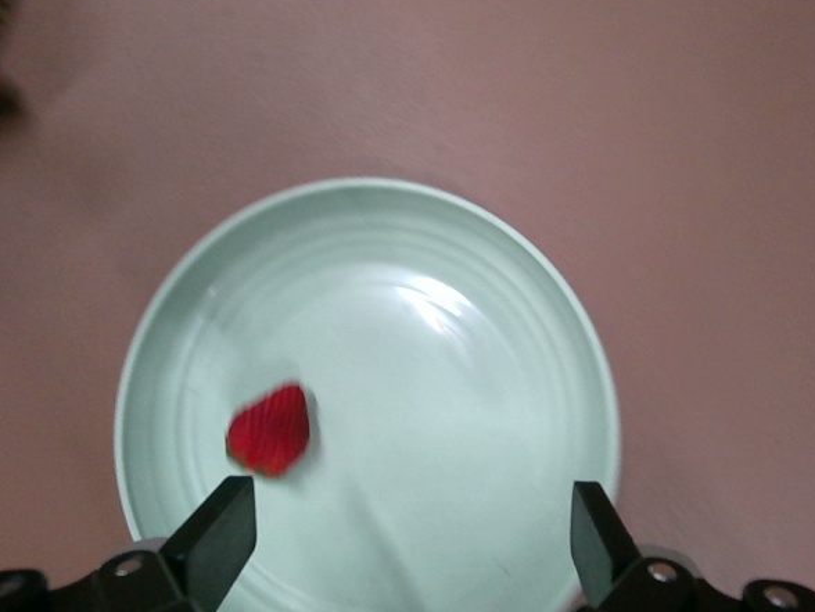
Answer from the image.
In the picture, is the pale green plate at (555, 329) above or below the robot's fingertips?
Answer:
above
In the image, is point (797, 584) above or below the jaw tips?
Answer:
below
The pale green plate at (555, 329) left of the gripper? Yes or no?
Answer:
no
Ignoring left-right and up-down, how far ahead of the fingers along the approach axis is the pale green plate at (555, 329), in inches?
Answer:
2.1 in
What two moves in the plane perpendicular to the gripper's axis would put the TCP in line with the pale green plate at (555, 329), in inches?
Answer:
2.1 in right / 1.9 in up
